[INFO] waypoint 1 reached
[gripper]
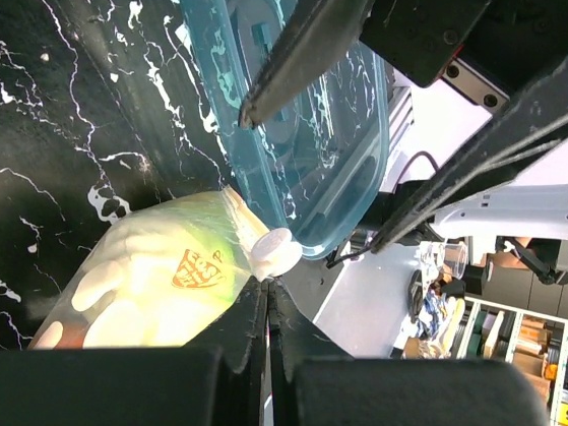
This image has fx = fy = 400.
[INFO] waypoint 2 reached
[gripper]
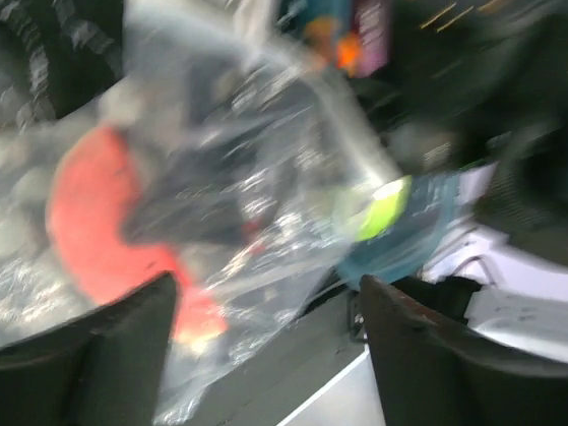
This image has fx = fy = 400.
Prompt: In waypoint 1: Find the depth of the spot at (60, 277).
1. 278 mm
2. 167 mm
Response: 1. 278 mm

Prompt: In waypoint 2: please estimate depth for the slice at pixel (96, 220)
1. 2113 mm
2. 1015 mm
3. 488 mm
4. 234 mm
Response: 4. 234 mm

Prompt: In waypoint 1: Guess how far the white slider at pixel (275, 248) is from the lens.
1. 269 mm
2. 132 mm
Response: 2. 132 mm

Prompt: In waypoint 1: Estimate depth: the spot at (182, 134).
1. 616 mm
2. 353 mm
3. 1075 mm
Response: 2. 353 mm

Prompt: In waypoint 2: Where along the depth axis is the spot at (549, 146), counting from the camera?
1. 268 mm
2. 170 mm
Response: 2. 170 mm

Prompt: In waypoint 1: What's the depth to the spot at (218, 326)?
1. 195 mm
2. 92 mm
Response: 2. 92 mm

